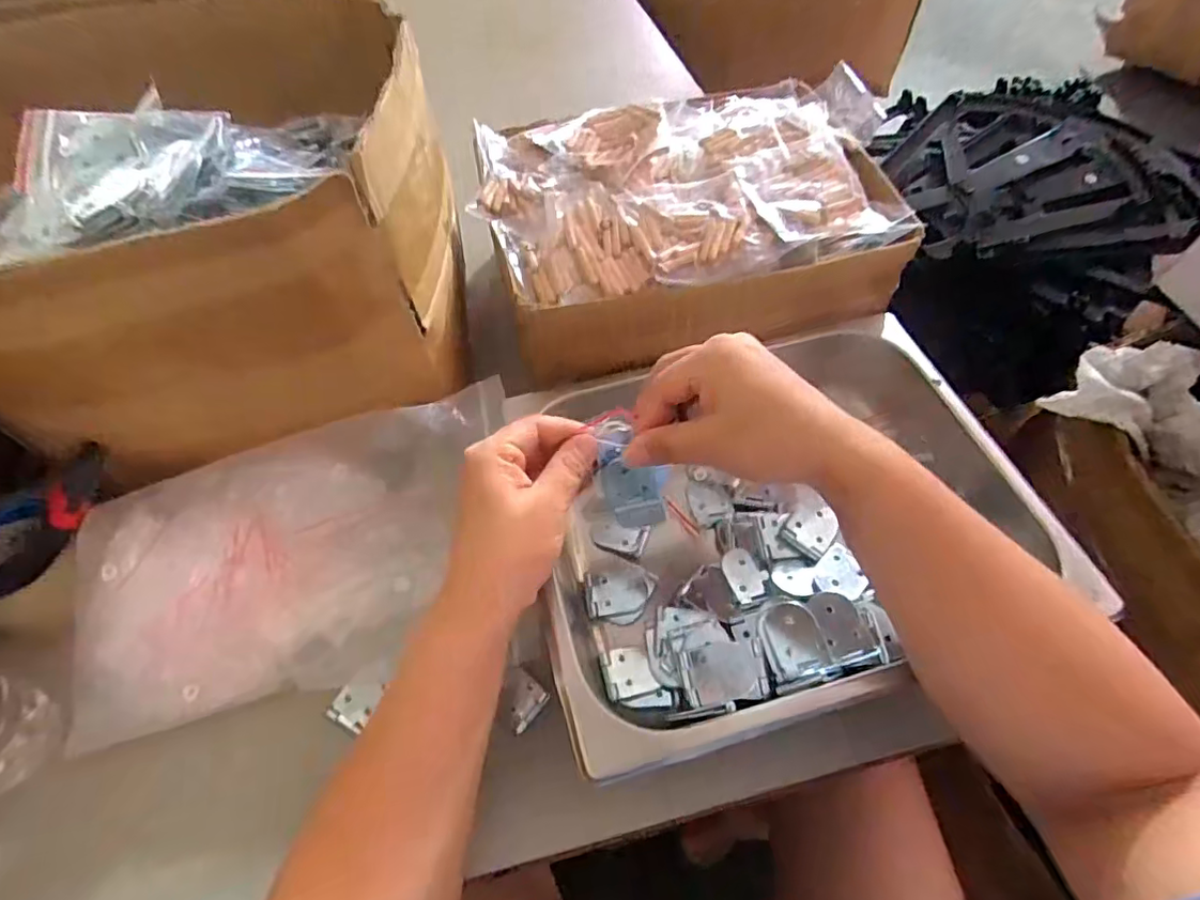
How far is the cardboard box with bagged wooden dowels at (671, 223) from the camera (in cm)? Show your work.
Edges: (497, 258), (901, 194)
Actual span: about 34.2 cm
Span in the image = sqrt((901 - 497)^2 + (258 - 194)^2) = 409 px
Focal length: about 610 px
Depth = focal length * actual span / span in the image = 610 * 34.2 / 409 = 51.0 cm
